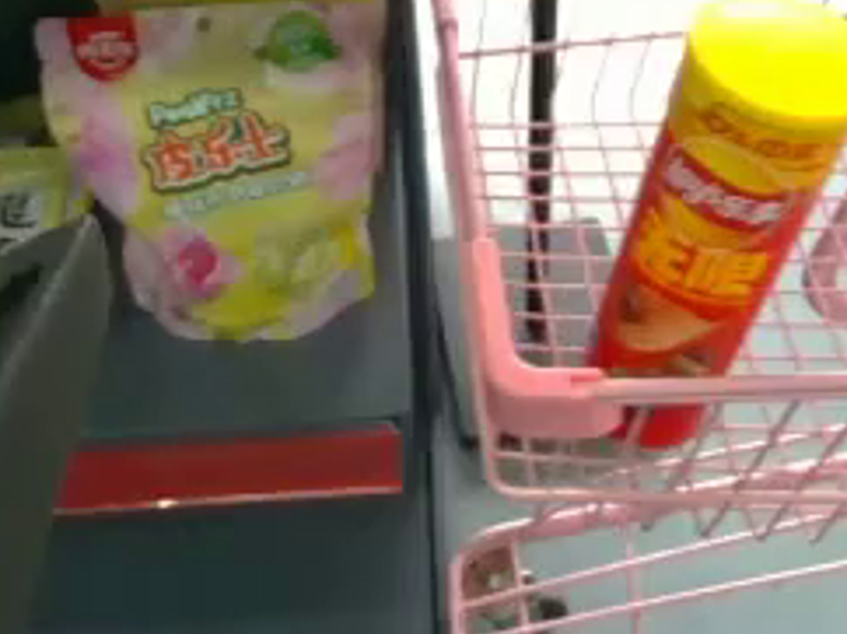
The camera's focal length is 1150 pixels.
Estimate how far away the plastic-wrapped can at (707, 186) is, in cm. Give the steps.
Real span ≈ 5.8 cm
Edges: (649, 168), (802, 217)
Span in the image = sqrt((802 - 649)^2 + (217 - 168)^2) = 161 px
Distance = focal length * real span / span in the image = 1150 * 5.8 / 161 = 41.4 cm
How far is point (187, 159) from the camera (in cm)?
61.8
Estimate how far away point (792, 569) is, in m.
1.164
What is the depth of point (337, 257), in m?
0.684
